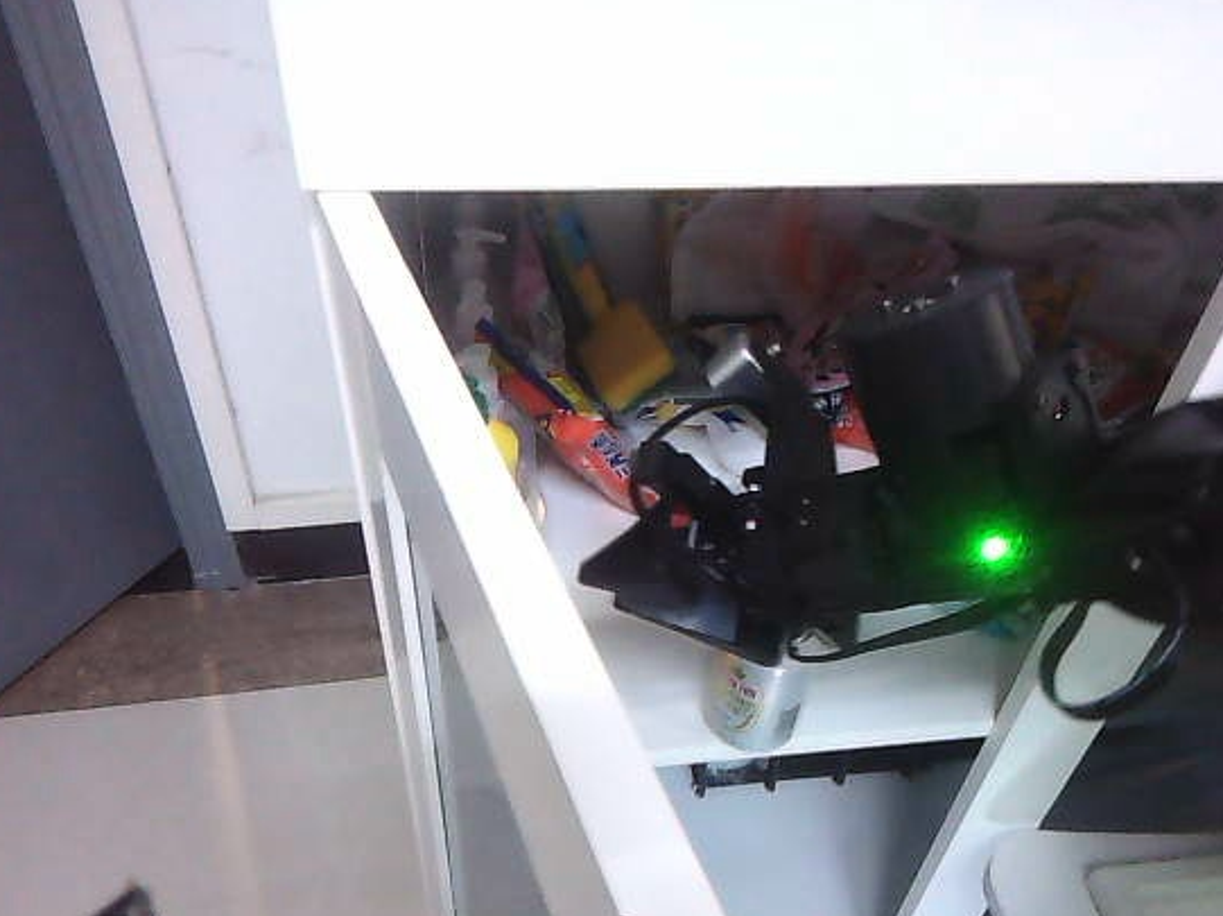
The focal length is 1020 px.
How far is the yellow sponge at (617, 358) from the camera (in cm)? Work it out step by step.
Real span ≈ 7.5 cm
Edge pixels: (590, 379), (655, 330)
Span in the image = √((655 − 590)² + (379 − 330)²) = 81 px
Depth = focal length × real span / span in the image = 1020 × 7.5 / 81 = 94.4 cm
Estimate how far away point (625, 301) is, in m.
1.015
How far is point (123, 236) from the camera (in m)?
1.114
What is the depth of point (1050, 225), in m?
0.982
